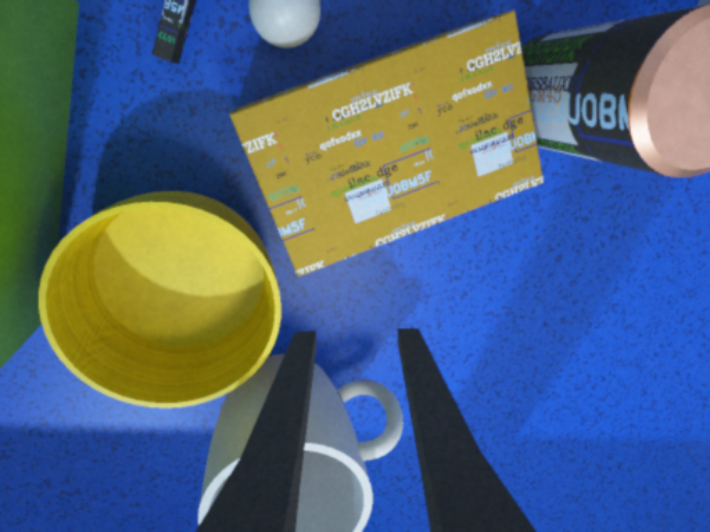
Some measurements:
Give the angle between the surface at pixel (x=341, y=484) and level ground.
88°.

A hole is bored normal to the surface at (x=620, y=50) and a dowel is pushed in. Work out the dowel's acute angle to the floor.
0°.

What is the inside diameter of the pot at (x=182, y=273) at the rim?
111 mm.

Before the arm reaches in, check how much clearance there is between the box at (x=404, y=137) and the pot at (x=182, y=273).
11 mm.

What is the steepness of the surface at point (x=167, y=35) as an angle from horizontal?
0°.

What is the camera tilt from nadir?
23°.

